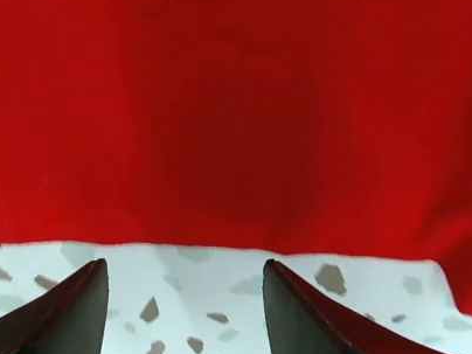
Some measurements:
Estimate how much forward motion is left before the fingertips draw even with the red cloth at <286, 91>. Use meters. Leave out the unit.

0.033

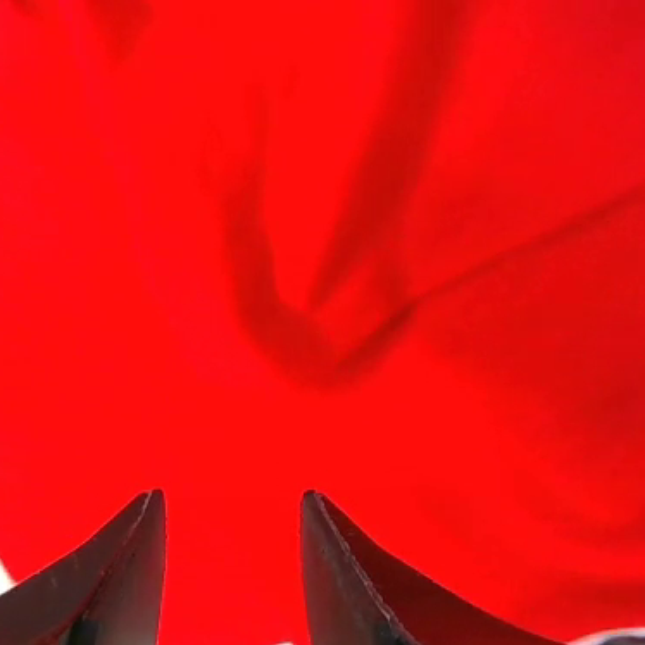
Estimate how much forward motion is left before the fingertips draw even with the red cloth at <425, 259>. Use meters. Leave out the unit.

0.051

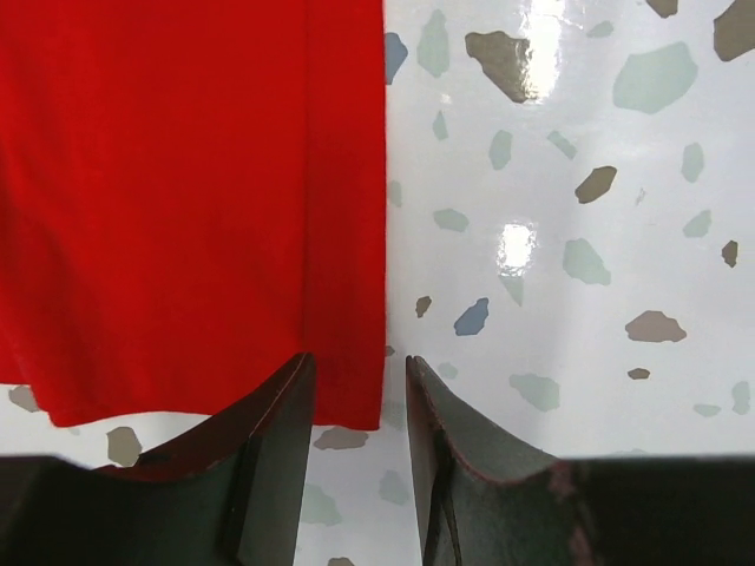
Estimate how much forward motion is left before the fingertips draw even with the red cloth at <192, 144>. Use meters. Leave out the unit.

0.047

